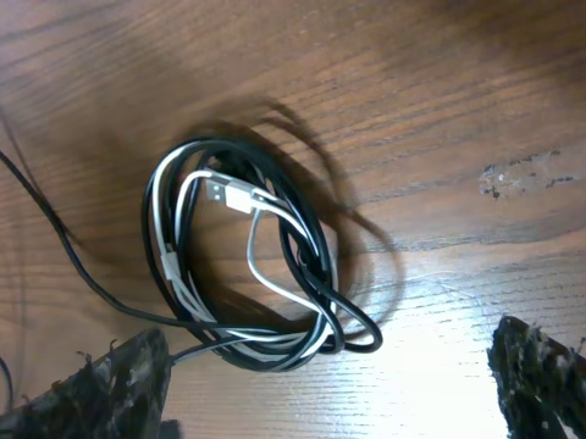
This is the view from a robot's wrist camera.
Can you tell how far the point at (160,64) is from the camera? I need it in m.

0.244 m

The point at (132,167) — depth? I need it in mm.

269 mm

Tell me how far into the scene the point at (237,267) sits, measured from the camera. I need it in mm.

249 mm

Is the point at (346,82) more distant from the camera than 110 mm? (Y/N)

Y

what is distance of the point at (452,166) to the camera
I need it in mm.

183 mm

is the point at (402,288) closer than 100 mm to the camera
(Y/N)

N

